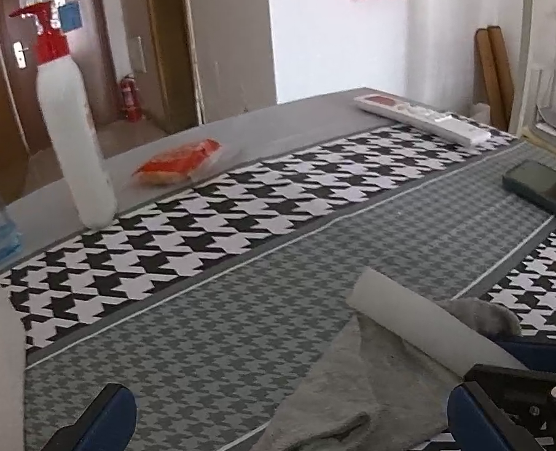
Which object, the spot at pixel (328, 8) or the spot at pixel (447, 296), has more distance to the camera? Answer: the spot at pixel (328, 8)
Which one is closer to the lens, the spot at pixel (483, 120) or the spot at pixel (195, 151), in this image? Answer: the spot at pixel (195, 151)
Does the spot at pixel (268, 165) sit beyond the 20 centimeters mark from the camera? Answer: yep
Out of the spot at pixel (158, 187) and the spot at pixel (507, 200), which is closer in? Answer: the spot at pixel (507, 200)
